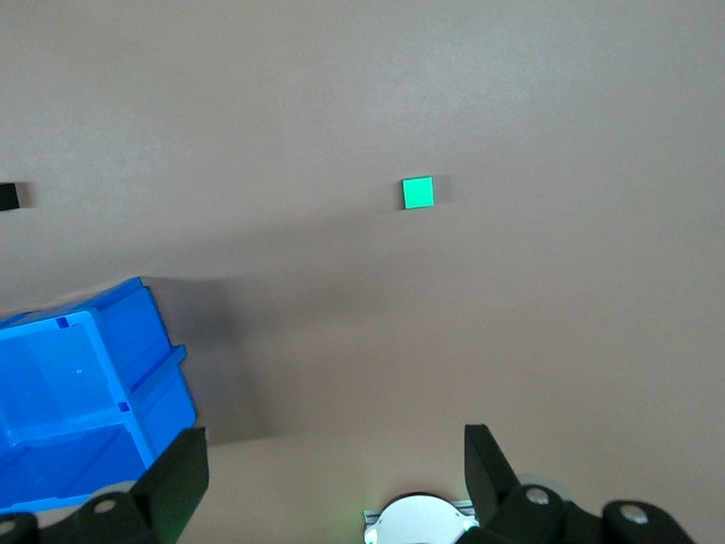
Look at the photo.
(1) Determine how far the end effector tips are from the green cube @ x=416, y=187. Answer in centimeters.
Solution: 41.7 centimeters
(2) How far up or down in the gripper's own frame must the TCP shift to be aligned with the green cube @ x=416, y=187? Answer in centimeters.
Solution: up: 12.1 centimeters
